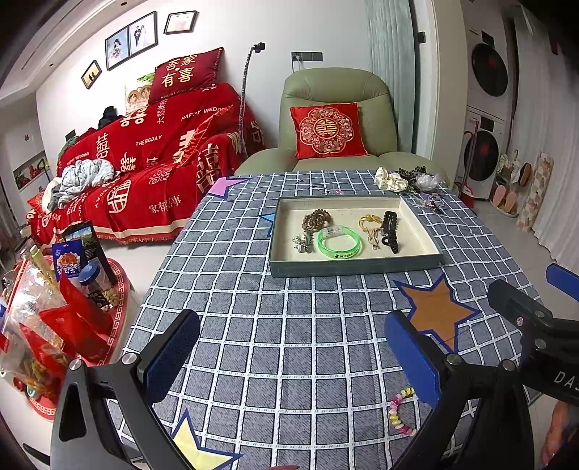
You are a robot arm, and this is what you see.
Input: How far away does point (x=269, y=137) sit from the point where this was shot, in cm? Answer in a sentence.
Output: The estimated depth of point (x=269, y=137) from the camera is 175.5 centimeters.
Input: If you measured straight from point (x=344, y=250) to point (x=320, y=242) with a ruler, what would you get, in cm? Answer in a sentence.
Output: The direct distance between point (x=344, y=250) and point (x=320, y=242) works out to 4.5 centimeters.
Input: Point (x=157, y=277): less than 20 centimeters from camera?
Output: No.
